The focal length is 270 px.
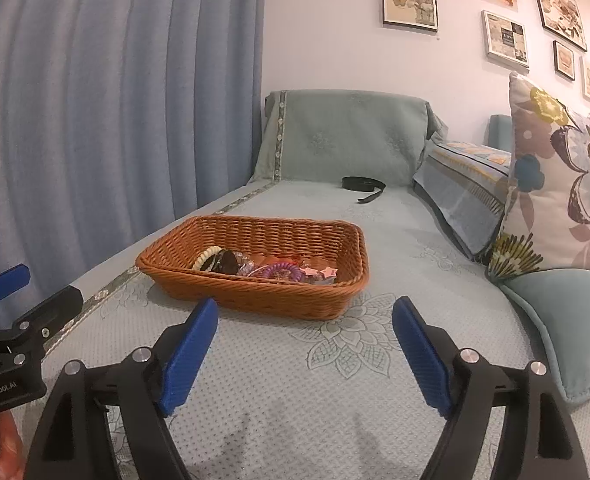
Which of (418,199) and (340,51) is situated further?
(340,51)

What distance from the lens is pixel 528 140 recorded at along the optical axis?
0.285 meters

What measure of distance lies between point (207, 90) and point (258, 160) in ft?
1.526

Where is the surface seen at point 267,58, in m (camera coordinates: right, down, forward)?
(-0.163, -0.990, 1.215)

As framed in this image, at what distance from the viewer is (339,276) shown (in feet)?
1.168

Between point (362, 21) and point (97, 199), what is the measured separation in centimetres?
142.7

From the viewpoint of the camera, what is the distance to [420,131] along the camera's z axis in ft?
3.475

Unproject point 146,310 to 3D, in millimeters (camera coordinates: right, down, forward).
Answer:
(-199, 94, 309)

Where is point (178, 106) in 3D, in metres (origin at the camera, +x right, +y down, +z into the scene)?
(-0.371, -0.414, 0.711)

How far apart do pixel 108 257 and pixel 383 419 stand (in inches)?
26.37

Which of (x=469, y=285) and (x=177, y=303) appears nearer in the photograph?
(x=177, y=303)

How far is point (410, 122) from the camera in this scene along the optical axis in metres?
1.054

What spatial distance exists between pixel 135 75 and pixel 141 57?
5.6 cm

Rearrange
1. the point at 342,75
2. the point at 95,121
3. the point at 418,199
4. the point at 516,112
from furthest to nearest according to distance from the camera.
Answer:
1. the point at 342,75
2. the point at 418,199
3. the point at 95,121
4. the point at 516,112

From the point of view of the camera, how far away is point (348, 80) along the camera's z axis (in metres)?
1.175

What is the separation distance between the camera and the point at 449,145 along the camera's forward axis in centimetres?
86.7

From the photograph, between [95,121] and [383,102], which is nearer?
[95,121]

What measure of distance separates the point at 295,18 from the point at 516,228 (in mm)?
1465

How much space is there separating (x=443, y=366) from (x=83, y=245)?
67.2 centimetres

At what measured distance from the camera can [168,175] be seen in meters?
0.721

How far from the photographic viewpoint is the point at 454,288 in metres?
0.364

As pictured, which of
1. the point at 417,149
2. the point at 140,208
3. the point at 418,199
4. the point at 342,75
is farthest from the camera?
the point at 342,75

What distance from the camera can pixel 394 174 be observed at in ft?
3.601
